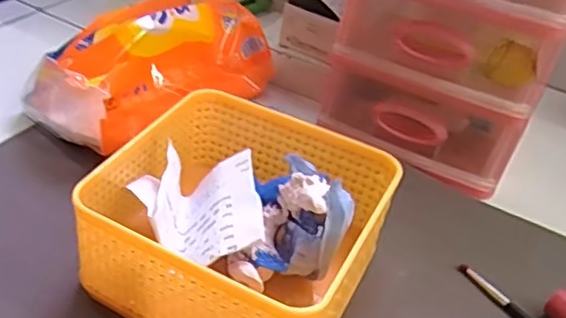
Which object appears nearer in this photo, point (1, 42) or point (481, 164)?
point (481, 164)

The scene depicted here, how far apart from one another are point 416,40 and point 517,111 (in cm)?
7.5

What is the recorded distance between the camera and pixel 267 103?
0.505 metres

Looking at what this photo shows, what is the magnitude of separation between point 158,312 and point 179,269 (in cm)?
3.3

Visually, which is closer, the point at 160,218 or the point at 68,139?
the point at 160,218

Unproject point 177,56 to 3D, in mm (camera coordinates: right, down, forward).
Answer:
(-75, -73, 438)

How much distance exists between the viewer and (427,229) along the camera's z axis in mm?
394

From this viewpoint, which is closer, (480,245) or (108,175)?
(108,175)

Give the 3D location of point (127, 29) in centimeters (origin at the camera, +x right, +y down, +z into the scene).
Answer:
(-10.3, -8.5, 40.5)

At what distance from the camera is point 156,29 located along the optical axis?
0.418 m

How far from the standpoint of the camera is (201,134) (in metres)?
0.388

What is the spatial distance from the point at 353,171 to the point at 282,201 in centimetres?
5.4

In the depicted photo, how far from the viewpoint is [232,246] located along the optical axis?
0.301 metres

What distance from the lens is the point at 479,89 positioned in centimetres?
40.9

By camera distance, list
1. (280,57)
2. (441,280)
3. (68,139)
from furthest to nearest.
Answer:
(280,57)
(68,139)
(441,280)

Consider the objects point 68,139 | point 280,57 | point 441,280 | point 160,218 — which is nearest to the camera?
point 160,218

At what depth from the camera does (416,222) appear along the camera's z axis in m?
0.397

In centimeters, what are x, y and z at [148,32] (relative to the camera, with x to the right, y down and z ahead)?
(-9.0, -8.4, 41.3)

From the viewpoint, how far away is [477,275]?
37.0 cm

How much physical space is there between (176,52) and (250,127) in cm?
9.9

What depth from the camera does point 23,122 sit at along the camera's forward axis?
0.428m

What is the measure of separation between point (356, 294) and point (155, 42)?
21.2 cm

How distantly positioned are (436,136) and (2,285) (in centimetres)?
28.9
